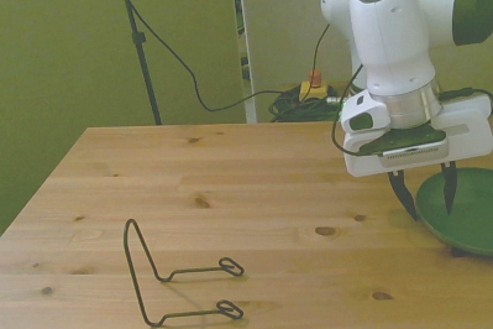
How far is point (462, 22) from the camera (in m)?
0.59
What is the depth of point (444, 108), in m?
0.62
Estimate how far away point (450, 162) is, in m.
0.66
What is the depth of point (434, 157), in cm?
64.6
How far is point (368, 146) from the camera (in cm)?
65.7
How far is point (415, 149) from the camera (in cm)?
64.4
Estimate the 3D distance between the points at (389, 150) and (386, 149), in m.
0.005
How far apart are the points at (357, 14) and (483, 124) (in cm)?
21.3
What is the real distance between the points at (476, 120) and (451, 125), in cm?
3.0
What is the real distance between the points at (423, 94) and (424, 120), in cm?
3.4
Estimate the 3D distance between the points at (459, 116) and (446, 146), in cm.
4.6
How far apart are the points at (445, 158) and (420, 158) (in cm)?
3.2
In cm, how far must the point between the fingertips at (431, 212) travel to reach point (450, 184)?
6.3
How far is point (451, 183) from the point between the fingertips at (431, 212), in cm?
6.6
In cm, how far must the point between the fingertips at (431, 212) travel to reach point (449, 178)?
7.2
